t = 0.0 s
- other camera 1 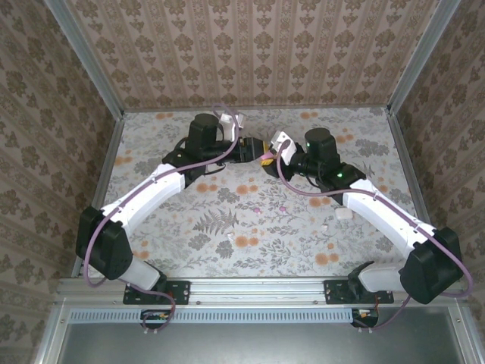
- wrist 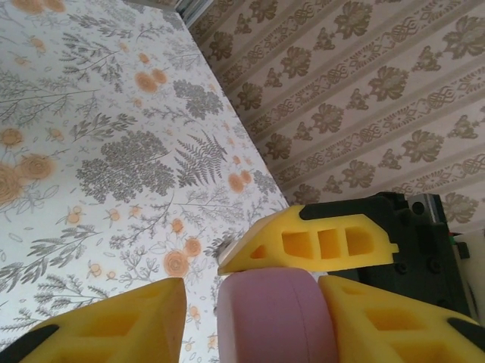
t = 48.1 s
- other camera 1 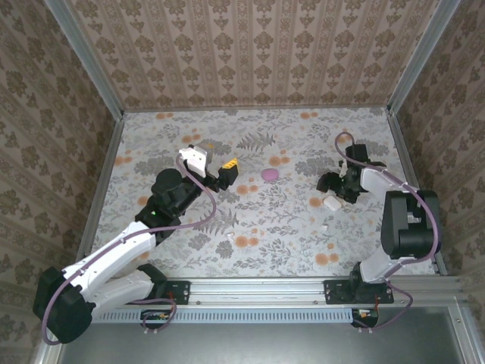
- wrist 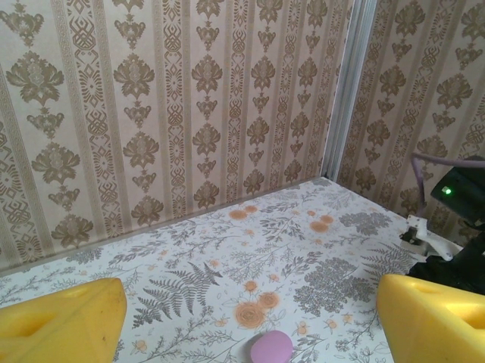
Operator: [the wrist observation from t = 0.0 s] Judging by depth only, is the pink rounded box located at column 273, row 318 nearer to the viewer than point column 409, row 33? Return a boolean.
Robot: true
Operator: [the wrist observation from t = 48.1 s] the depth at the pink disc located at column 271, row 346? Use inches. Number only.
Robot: 14.4
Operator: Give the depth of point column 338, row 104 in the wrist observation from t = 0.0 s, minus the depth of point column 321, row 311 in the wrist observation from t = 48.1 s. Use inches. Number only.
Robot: 7.0
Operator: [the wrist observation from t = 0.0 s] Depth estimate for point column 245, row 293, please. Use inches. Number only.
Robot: 3.1
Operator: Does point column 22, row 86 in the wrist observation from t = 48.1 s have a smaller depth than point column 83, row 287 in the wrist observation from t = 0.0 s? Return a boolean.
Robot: false
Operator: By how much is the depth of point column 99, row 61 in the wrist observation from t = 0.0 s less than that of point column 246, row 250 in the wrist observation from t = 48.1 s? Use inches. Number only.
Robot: 4.9
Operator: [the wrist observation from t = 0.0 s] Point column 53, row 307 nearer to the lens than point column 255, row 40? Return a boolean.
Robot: true
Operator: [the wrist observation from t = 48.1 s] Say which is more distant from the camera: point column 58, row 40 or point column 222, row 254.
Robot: point column 222, row 254
